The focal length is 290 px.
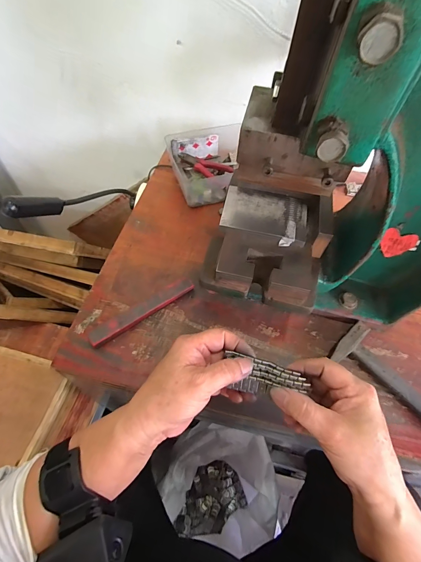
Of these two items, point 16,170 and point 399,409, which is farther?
point 16,170

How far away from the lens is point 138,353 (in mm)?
364

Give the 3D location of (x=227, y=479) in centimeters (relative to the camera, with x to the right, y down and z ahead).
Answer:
(4.7, 55.9, 81.9)

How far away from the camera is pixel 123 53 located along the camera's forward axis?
524 mm

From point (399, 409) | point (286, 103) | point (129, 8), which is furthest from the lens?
point (129, 8)

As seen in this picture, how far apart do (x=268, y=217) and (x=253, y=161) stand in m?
0.083

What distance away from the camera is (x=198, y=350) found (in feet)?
0.848

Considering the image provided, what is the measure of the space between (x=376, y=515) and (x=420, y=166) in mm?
290

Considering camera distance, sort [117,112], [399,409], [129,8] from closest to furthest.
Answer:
[399,409], [129,8], [117,112]

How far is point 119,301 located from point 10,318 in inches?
12.77

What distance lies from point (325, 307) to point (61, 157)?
0.724 metres

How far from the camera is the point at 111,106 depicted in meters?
0.594

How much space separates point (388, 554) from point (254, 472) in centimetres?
51.3

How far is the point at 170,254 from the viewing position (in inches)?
17.95

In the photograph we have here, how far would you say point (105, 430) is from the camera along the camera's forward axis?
0.770 ft

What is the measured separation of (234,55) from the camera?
46.6 centimetres

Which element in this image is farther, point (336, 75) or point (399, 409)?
point (399, 409)

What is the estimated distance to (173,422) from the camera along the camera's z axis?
0.758 ft

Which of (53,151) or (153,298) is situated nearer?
(153,298)

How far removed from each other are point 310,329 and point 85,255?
1.624 feet

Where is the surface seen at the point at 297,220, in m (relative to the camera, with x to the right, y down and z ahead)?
(0.103, -0.072, 0.345)

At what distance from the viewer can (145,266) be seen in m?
0.440

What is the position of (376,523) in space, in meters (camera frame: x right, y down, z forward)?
(0.125, 0.183, 0.219)
